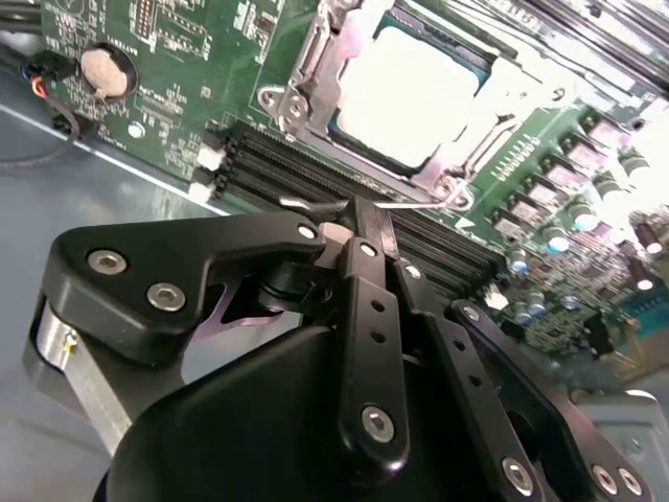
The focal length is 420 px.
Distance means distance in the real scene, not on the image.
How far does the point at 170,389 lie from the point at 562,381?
0.235m

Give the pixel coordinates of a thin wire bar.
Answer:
(423,205)

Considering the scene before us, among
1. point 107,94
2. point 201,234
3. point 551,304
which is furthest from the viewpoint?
point 551,304

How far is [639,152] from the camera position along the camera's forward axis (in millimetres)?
157

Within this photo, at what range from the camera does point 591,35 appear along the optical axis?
0.437ft

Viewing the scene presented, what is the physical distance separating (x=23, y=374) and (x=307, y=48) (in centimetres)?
14.7

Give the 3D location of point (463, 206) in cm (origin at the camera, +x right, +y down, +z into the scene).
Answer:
(5.9, -1.9, 18.7)

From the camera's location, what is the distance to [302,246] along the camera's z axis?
0.362ft

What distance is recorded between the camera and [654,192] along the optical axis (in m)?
0.166

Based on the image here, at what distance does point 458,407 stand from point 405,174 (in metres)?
0.118

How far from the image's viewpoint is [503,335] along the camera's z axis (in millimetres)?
120

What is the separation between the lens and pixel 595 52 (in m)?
0.137

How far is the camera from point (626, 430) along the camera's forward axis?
0.175 m

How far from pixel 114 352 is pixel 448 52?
0.134 meters

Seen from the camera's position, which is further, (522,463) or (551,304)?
(551,304)

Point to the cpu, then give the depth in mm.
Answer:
(410, 88), 150 mm

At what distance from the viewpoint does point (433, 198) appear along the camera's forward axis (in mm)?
187

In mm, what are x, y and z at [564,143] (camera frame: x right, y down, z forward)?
(90, -40, 159)

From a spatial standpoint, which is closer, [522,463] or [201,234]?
[522,463]
